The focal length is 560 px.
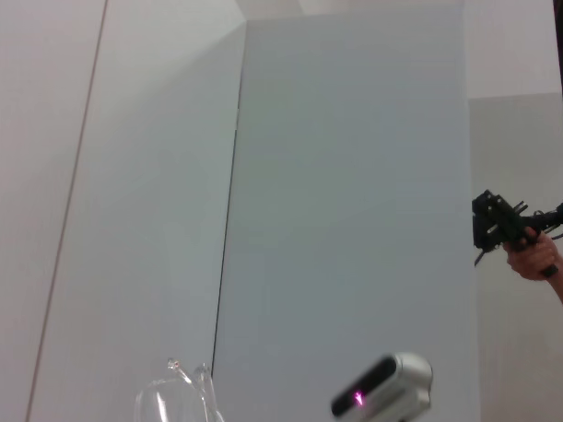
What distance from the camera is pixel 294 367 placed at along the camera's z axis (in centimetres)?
85.3

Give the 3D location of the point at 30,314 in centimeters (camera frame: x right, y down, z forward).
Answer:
(-22.5, 9.3, 50.4)

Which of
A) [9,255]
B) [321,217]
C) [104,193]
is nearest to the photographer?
[9,255]

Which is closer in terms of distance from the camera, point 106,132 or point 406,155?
point 106,132

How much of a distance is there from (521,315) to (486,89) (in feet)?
2.838

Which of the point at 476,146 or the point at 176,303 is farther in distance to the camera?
the point at 476,146

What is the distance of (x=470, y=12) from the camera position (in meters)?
2.326

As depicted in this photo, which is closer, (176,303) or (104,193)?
(104,193)

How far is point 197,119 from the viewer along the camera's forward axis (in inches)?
34.03

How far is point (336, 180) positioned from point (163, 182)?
313 millimetres

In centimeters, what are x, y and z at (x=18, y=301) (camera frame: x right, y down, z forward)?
(-22.9, 7.9, 49.1)

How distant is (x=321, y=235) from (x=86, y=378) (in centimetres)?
44.7

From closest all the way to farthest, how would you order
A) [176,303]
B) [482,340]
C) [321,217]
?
[176,303], [321,217], [482,340]

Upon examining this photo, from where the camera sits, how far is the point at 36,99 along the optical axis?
20.60 inches

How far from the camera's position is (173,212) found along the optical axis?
778 millimetres

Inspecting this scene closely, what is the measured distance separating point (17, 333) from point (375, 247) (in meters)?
0.552

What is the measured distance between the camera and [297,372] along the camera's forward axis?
849mm

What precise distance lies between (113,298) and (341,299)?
1.223 ft

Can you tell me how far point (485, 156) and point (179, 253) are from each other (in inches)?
63.53

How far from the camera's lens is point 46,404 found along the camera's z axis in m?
0.520

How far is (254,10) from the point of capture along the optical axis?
1.495 metres

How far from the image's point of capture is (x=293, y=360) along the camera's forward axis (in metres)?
0.857

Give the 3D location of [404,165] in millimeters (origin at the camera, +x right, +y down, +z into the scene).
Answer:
(200, -75, 923)
